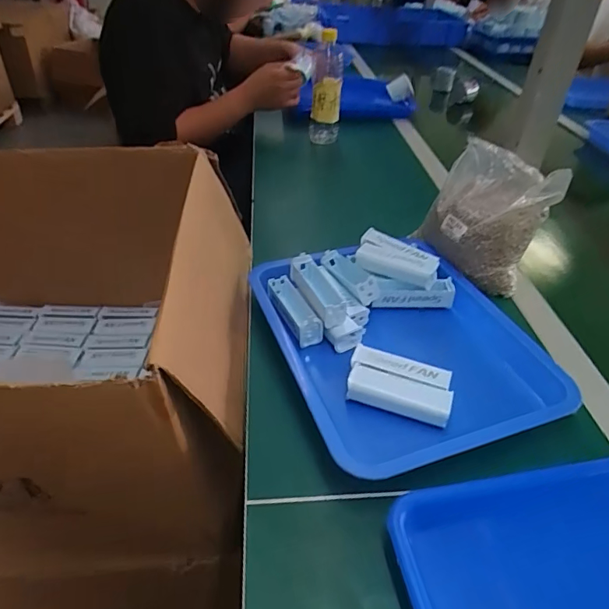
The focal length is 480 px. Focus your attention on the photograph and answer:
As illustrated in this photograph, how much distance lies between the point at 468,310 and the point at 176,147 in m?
0.441

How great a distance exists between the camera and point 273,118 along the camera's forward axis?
114.8 centimetres

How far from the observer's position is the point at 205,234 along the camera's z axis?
544mm

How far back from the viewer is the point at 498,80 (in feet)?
6.136

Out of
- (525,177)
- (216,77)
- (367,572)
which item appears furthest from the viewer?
(216,77)

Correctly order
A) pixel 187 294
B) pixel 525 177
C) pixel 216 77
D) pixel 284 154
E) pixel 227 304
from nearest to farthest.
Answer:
pixel 187 294 → pixel 227 304 → pixel 525 177 → pixel 284 154 → pixel 216 77

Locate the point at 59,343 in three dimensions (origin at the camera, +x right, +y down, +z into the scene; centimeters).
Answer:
(-40.7, 6.4, 79.2)

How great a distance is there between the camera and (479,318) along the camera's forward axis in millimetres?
598

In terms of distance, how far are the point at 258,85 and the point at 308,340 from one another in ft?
2.492

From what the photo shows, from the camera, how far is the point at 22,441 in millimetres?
433

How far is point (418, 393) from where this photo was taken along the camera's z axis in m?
0.470

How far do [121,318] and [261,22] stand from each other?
74.15 inches

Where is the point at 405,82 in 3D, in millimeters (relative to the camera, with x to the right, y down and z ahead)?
(263, -578, 1243)

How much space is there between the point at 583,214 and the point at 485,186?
1315 millimetres

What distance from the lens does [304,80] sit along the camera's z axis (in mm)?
1090

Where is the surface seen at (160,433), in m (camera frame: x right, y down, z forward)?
(-0.128, 0.115, 0.424)

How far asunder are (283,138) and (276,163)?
0.071 metres

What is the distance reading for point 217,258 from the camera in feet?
1.852

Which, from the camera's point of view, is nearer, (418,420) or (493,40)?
(418,420)

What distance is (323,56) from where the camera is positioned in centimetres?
98.7

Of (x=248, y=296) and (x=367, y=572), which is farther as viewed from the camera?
(x=248, y=296)

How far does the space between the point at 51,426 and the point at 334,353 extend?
0.291m
